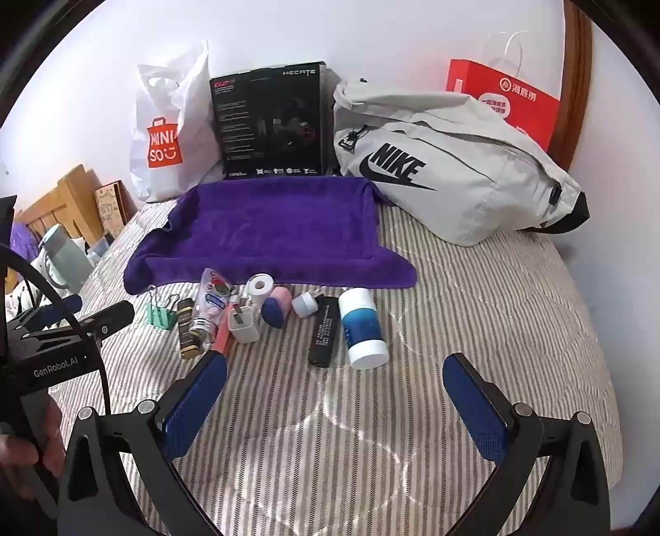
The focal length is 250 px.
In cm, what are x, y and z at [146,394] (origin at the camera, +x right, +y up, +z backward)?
(-20.5, -12.4, -19.8)

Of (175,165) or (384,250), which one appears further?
(175,165)

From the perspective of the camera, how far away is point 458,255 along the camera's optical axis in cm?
33.5

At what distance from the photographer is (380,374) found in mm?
227

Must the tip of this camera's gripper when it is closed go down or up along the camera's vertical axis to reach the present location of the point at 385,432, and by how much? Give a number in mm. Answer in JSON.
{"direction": "down", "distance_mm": 96}

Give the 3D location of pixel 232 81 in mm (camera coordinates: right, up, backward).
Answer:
(-186, 357, -323)

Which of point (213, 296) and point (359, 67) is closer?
point (213, 296)

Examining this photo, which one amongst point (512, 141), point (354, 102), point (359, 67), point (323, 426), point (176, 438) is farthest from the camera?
point (359, 67)

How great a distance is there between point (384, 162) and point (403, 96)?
114 mm

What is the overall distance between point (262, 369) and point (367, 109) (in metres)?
0.390

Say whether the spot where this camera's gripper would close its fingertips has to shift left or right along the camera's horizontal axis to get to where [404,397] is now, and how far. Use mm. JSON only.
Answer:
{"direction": "right", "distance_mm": 63}

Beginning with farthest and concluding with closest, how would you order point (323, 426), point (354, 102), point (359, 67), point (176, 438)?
1. point (359, 67)
2. point (354, 102)
3. point (323, 426)
4. point (176, 438)

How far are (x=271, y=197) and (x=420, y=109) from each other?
292mm

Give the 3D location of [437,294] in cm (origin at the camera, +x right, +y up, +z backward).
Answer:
(12.4, -1.7, -28.9)

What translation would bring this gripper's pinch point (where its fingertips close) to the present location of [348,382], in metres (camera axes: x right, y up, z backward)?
(0.011, -0.059, -0.094)

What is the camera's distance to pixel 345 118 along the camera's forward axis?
14.74 inches

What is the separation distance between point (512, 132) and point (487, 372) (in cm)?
29.1

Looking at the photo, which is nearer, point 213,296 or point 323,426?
point 323,426

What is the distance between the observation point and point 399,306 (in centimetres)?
27.8

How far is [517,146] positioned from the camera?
212mm

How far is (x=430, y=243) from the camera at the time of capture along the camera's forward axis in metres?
0.350

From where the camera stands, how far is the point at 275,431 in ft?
0.623

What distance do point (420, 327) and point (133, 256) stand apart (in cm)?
39.0

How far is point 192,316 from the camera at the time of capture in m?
0.238

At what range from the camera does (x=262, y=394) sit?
0.699 feet

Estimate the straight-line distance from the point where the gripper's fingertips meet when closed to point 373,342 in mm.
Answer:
92

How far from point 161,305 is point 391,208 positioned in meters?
0.382
